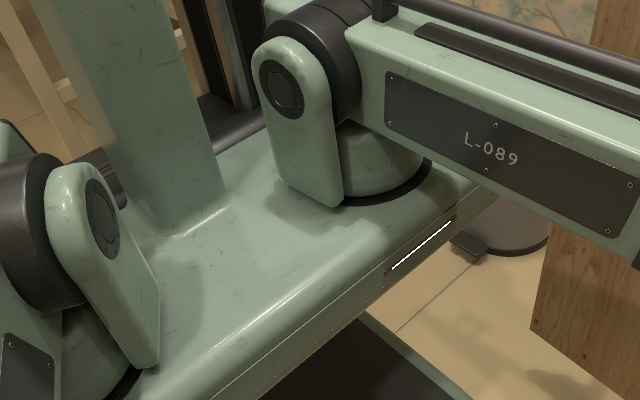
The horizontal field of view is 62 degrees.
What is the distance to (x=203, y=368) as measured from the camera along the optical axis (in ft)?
1.358

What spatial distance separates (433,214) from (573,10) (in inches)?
35.55

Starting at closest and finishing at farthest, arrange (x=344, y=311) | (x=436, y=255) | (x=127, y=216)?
(x=344, y=311) → (x=127, y=216) → (x=436, y=255)

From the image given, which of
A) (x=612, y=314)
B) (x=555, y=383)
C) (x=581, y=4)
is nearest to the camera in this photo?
(x=612, y=314)

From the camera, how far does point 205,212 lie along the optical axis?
1.760 feet

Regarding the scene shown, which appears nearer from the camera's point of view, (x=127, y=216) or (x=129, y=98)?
(x=129, y=98)

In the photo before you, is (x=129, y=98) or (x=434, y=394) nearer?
(x=129, y=98)

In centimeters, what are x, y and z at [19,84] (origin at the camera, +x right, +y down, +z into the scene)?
(-139.7, -53.7, 248.8)

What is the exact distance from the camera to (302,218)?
0.520m

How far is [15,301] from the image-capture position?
1.010 ft

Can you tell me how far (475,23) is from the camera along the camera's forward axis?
0.376 metres

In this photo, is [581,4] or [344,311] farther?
[581,4]

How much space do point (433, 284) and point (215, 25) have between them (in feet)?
2.960

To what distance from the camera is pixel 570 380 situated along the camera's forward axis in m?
1.080

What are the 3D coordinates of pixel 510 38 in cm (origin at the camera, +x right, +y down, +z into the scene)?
(12.9, -10.9, 36.3)

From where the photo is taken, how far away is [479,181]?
0.410 m

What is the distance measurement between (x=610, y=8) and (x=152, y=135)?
1.654 feet

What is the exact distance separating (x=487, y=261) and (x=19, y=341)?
1192mm

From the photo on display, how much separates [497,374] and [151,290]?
2.939ft

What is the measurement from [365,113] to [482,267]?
966mm

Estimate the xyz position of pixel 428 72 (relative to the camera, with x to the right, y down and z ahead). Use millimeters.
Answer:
(78, -92, 385)

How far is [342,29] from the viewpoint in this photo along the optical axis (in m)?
0.428

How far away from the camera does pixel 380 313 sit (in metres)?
1.263
